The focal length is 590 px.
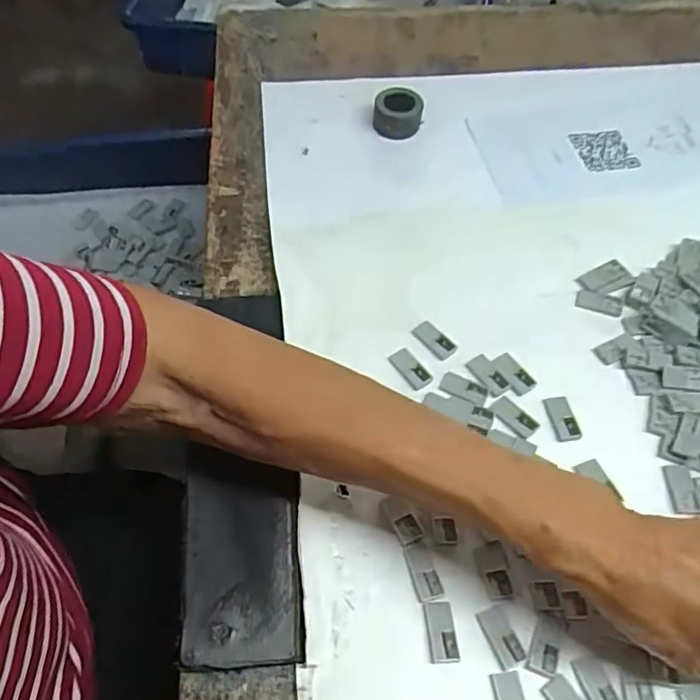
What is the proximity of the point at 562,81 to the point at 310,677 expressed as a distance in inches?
20.47

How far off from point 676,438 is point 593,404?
47mm

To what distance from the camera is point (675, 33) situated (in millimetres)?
569

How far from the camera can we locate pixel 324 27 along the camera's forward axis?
57.3 centimetres

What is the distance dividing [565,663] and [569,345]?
18.7cm

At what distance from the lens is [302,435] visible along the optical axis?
24.7 centimetres

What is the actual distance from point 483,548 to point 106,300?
0.222m

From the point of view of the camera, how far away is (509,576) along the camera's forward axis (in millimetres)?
300

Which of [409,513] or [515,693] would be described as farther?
[409,513]

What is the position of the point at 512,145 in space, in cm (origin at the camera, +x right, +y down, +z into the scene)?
(12.9, -16.3, 49.2)

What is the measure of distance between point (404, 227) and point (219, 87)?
0.753ft

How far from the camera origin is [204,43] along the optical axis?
750 millimetres

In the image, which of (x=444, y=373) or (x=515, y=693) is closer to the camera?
(x=515, y=693)

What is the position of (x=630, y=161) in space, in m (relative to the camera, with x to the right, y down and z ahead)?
(0.217, -0.145, 0.482)

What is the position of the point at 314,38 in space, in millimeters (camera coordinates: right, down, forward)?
(-35, -291, 568)

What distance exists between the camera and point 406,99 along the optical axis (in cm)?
48.4

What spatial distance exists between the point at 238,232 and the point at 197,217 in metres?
0.267

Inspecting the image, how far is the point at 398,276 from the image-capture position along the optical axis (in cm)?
40.9

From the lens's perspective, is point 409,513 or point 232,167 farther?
point 232,167

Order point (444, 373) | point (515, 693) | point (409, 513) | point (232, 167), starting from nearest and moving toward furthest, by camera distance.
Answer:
1. point (515, 693)
2. point (409, 513)
3. point (444, 373)
4. point (232, 167)

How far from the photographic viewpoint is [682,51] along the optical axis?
56.3cm

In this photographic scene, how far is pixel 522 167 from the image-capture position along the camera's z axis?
0.477 m

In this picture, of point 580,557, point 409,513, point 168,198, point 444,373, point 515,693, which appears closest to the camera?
point 580,557
